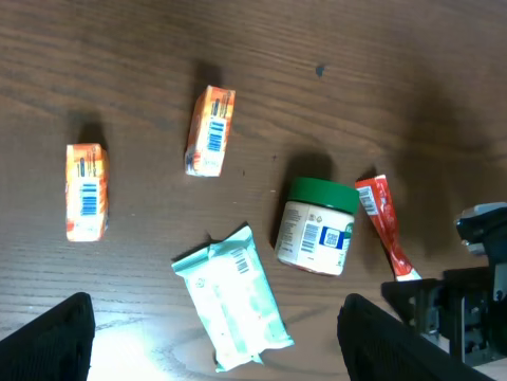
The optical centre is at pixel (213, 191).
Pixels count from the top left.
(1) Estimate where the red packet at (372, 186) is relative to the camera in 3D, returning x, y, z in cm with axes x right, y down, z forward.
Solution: (17.6, -0.5, 38.0)
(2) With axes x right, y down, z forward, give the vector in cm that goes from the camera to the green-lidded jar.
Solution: (9.9, 1.0, 31.0)
